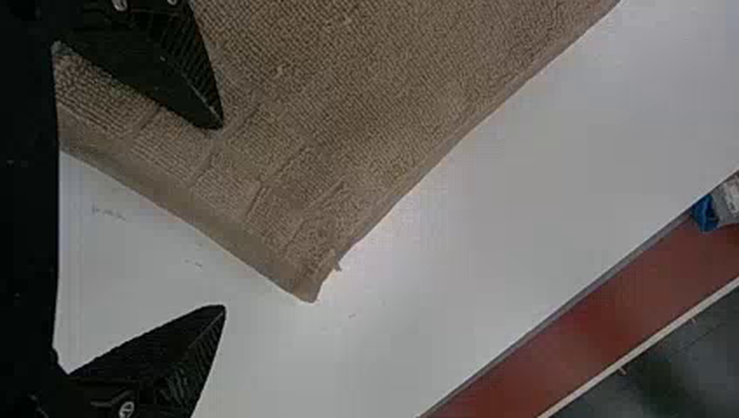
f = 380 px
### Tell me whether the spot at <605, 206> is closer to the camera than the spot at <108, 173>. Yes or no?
no

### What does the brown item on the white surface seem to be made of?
It seems to be made of a woven, textured fabric like terry cloth.

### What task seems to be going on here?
A gripper seems to be handling a towel on a table, perhaps to fold or move it.

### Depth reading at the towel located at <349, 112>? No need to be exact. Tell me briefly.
I'd estimate 19 centimetres.

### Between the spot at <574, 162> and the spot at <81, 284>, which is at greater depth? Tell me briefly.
The spot at <574, 162> is more distant.

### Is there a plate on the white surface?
No, there is no plate on the white surface.

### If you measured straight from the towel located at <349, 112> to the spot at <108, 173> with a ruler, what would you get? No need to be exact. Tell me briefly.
Estimated: 11 centimetres.

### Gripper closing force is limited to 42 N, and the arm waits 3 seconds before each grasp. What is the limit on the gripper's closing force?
The gripper's closing force is limited to 42 N.

